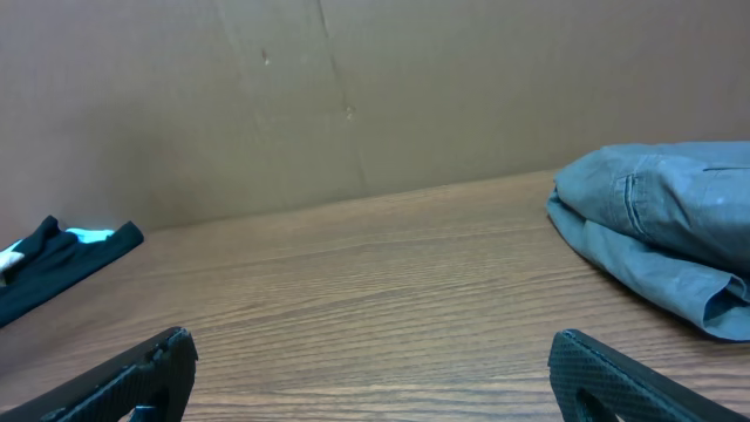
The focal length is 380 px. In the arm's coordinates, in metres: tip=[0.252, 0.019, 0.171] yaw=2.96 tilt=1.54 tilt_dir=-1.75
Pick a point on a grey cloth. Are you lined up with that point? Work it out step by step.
Grey cloth: pixel (649, 201)
Where the gripper would land, going straight down: below the image
Error right in the image ≈ 0.215 m
Error up in the image ≈ 0.219 m
Image right, in the arm's axes = (cos(yaw), sin(yaw)) = (cos(2.96), sin(2.96)) = (-0.984, 0.181)
Image up, in the arm's axes = (-sin(yaw), cos(yaw)) = (-0.181, -0.984)
Move = error right × image right + error up × image up = 0.215 × (-0.984, 0.181) + 0.219 × (-0.181, -0.984) = (-0.251, -0.177) m
Goal = tip + move = (0.252, 0.019) + (-0.251, -0.177) = (0.001, -0.158) m
Distance to move = √((-0.251)² + (-0.177)²) = 0.307 m
Lined up (within 0.02 m)? 0.307 ≥ 0.02, so no
